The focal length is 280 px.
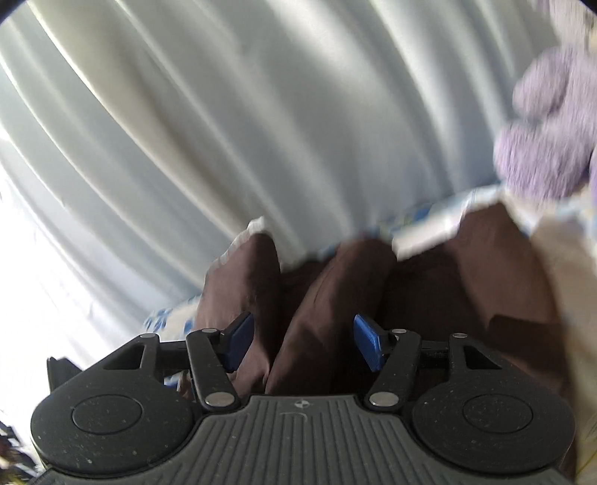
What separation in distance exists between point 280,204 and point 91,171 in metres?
0.463

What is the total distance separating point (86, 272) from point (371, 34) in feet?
3.337

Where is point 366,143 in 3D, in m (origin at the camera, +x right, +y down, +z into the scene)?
(0.108, -0.187, 0.422)

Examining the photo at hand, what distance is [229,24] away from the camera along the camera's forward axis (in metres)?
0.299

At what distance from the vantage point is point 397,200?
1.630 feet

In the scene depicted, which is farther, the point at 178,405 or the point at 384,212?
the point at 384,212

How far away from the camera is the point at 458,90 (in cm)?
31.3

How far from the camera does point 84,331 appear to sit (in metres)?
0.873

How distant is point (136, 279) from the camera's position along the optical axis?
29.24 inches

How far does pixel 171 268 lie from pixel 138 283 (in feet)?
0.583

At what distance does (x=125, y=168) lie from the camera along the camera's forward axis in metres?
0.493

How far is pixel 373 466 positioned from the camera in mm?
38

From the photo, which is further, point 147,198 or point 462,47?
point 147,198

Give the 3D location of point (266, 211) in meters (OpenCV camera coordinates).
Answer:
(-0.068, -0.091, 0.541)

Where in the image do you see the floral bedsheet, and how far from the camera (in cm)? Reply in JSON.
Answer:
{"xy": [421, 216], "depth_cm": 47.7}

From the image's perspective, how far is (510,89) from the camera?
0.278 metres

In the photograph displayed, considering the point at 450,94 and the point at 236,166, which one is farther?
the point at 236,166

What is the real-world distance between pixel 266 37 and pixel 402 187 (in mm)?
348
